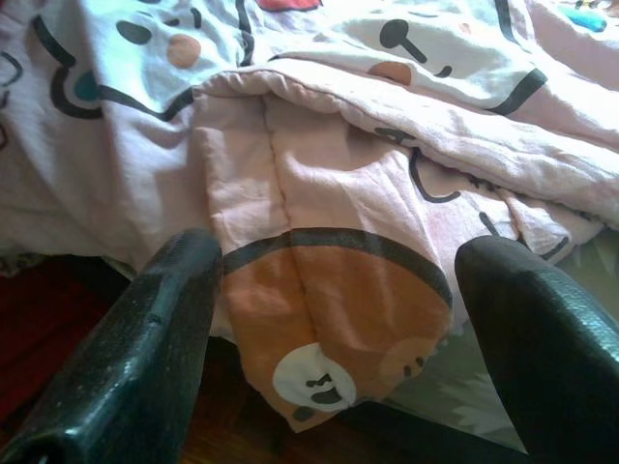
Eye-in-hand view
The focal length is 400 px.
The camera depth at the surface at (165,105) is 27 cm.
The offset in depth of the surface at (193,151) relative to the surface at (538,392) is 19 cm.
The distance between the lens and the surface at (270,350) is 22 cm.
As far as I can tell, the surface at (457,43) is 25 cm from the camera.
The actual distance between the surface at (186,181) and the surface at (352,201) is close to 11 cm.
The surface at (186,181) and the surface at (352,201) differ in depth, and the closer of them is the surface at (352,201).
